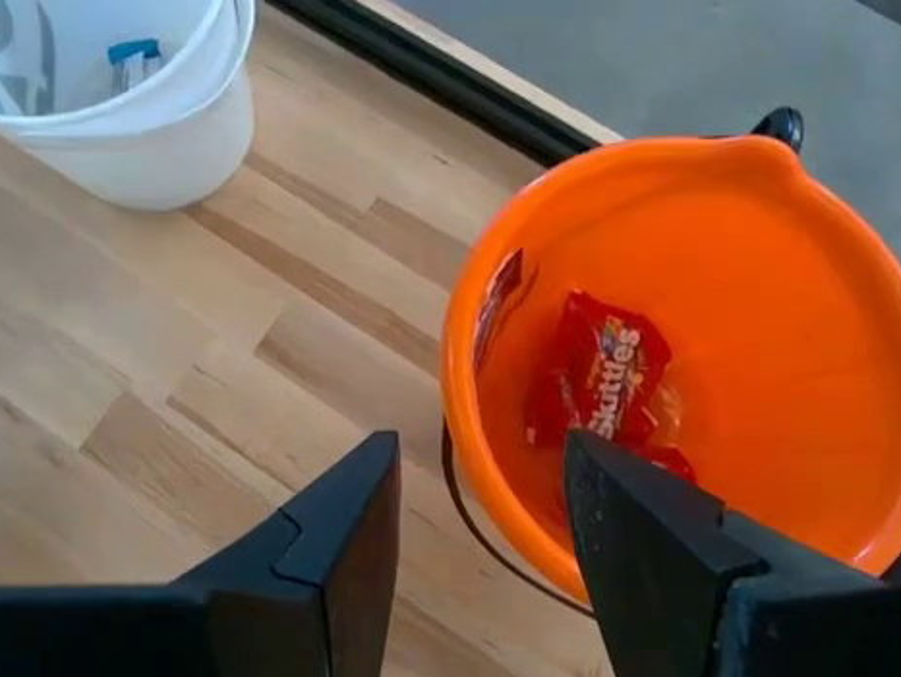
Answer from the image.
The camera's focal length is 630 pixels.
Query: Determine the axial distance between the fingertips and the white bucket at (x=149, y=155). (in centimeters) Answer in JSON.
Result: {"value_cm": 19.7}
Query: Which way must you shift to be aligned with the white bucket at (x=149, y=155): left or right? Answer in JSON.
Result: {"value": "left"}
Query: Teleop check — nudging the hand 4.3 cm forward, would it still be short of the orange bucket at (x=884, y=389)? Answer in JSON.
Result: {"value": true}
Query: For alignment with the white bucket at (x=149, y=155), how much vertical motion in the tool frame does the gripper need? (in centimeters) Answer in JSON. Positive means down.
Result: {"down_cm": -3.8}
